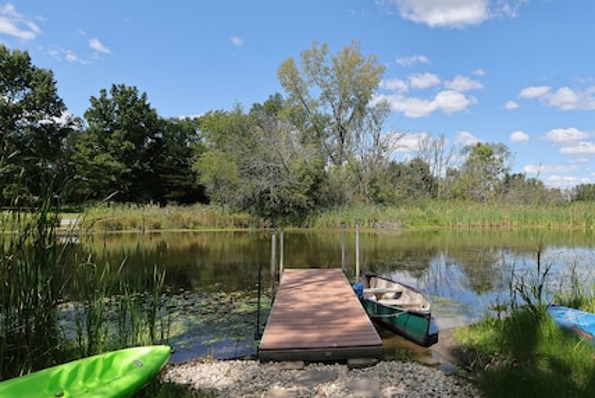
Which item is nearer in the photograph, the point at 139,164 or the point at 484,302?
the point at 484,302

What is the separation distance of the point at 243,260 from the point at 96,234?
9531 millimetres

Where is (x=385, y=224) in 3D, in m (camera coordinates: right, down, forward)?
(5.59, 1.62, 25.38)

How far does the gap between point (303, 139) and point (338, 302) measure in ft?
85.6

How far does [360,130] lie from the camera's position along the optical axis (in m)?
32.0

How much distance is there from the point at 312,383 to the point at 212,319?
3.98 m

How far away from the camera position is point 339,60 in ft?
102

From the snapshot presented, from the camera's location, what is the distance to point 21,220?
3.84 meters

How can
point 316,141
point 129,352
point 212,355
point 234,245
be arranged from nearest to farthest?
point 129,352
point 212,355
point 234,245
point 316,141

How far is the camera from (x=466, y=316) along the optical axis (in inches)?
283

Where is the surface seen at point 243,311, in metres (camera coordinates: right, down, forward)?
(-0.96, 2.11, 7.91)

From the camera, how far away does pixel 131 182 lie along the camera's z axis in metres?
32.9

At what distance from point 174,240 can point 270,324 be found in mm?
15033

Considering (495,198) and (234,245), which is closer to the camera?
(234,245)

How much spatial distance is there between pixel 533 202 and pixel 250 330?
94.5 feet

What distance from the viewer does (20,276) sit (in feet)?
12.0

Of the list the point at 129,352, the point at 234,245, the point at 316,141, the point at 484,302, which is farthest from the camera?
the point at 316,141

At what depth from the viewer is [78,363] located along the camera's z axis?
344 centimetres

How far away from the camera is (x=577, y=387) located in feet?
9.90

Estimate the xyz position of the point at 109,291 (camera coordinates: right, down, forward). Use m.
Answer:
(-2.03, 1.03, 4.85)

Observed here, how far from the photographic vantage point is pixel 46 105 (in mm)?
31867

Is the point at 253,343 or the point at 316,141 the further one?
the point at 316,141

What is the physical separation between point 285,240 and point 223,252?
491cm
